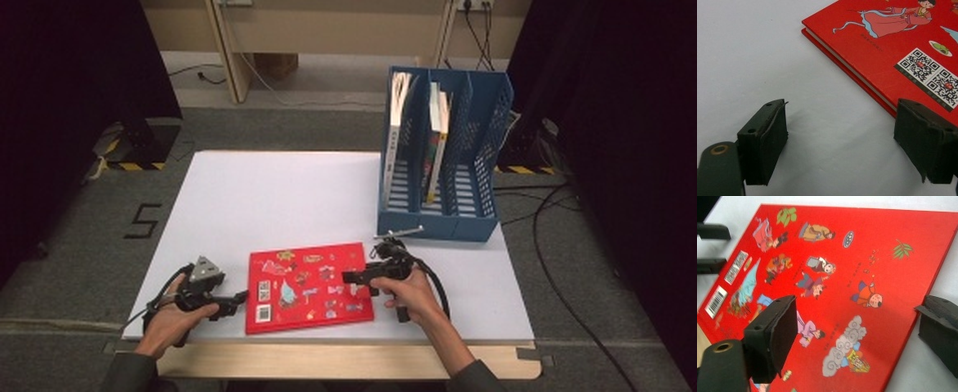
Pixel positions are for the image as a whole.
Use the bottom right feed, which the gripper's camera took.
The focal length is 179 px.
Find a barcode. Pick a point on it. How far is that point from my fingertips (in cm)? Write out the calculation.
Where the fingertips would meet: at (856, 304), depth ≈ 11.2 cm
Barcode: at (716, 301), depth ≈ 21.5 cm
Ahead = object depth − fingertip depth = 21.5 − 11.2 = 10.3 cm
Right of the fingertips ≈ -16.2 cm
Down from the fingertips ≈ 0.3 cm
Total distance = √(ahead² + right² + down²) = √(10.3² + (-16.2)² + 0.3²) = 19.2 cm
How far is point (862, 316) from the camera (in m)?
0.100
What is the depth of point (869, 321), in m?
0.097
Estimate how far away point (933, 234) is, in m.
0.096
